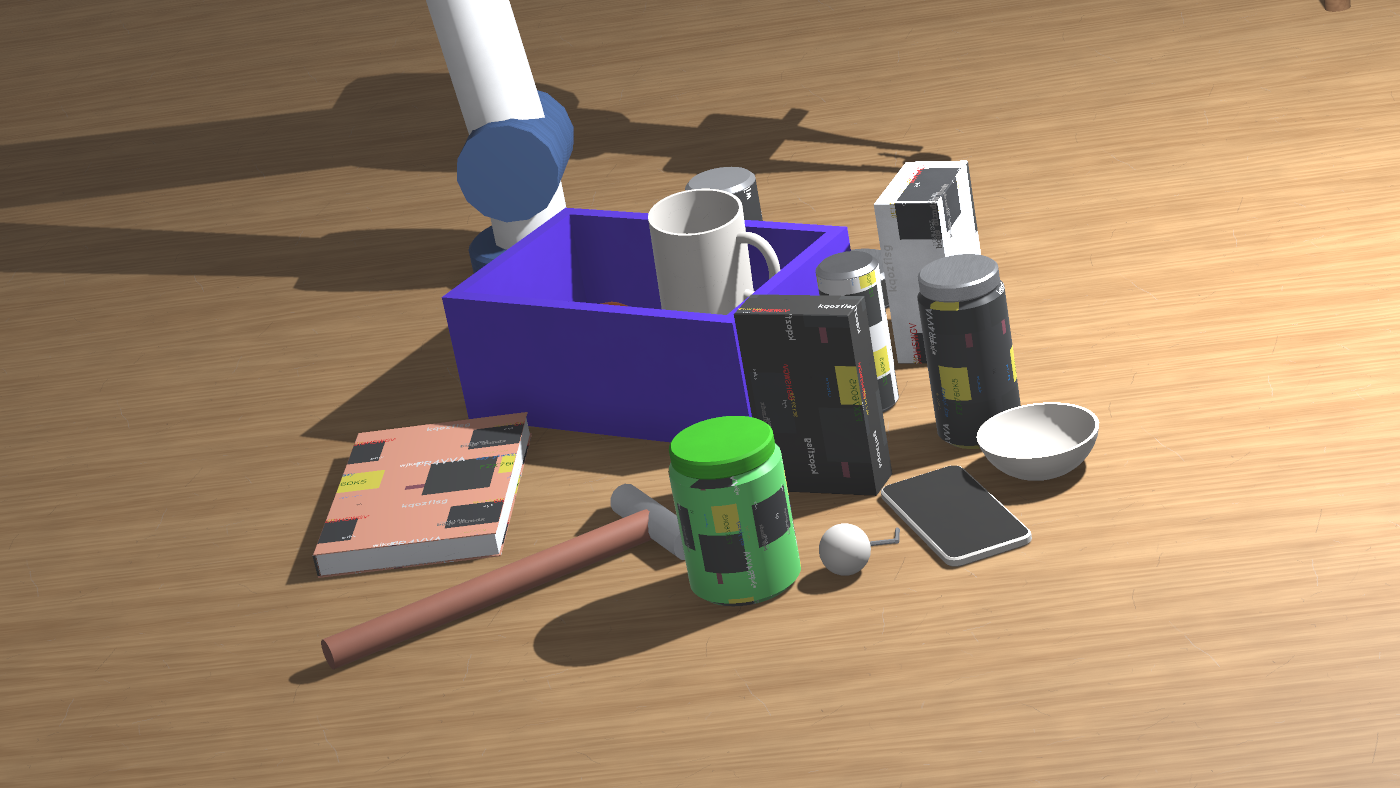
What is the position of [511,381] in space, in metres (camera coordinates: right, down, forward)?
(-0.165, -0.011, 2.634)

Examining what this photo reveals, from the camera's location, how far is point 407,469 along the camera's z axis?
255.7 cm

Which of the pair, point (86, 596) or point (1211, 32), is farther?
point (1211, 32)

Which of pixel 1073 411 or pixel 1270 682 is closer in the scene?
pixel 1270 682

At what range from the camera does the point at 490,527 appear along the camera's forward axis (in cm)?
243.1

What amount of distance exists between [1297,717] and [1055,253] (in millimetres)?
855

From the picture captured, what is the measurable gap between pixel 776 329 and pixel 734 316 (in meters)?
0.036

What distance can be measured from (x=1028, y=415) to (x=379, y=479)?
553 mm

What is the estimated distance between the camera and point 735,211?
2.611 meters

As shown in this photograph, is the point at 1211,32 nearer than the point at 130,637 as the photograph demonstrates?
No

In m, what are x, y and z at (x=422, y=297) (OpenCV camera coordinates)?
(-0.274, -0.095, 2.962)

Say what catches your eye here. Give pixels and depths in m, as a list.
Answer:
- book (425, 496): 2.503 m
- box (816, 389): 2.390 m

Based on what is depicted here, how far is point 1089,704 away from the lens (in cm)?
207.8

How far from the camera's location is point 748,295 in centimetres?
260.6

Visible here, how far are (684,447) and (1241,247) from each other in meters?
0.713

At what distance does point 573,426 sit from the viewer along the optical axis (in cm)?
262.0

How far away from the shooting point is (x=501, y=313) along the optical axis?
260.4 centimetres

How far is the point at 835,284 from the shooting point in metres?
2.497
